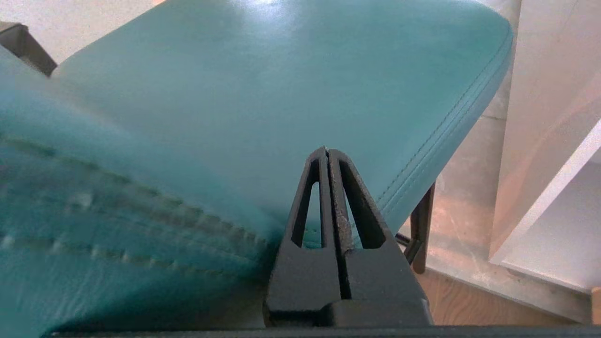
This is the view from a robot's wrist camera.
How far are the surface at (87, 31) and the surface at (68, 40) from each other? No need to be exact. 0.08 metres.
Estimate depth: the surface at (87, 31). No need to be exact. 1.07 metres.
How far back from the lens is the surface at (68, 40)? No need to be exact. 1.03 metres.
